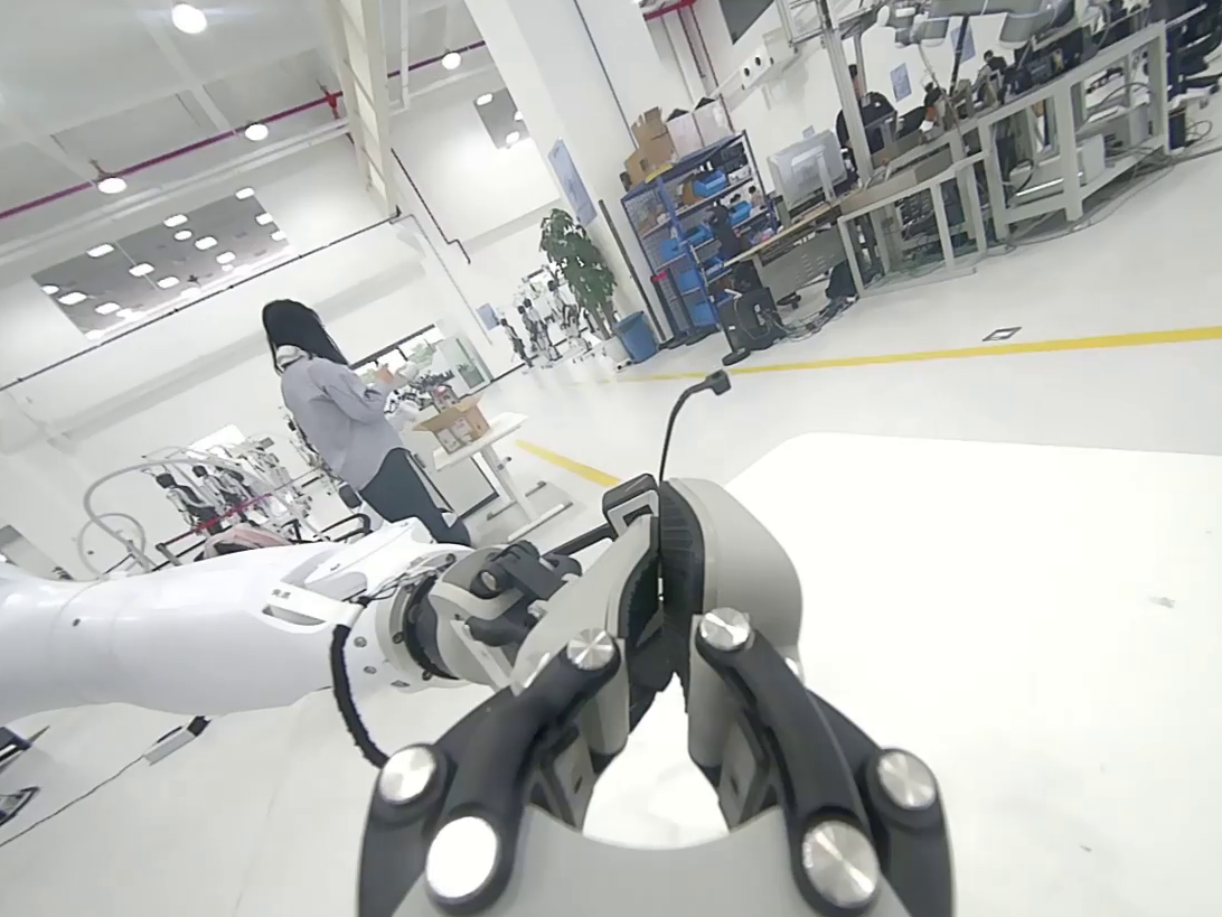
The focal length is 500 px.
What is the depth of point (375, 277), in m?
5.894
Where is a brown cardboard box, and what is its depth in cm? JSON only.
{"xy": [454, 424], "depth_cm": 279.9}
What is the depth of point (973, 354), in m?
2.353
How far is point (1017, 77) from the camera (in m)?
3.078
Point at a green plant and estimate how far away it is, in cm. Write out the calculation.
Location: (569, 249)
Edges: (548, 216), (615, 319)
Span in pixels = √((615 - 548)² + (319 - 216)²) = 123 px
Real span ≈ 127.8 cm
Distance = focal length · real span / span in pixels = 500 · 127.8 / 123 = 519.5 cm
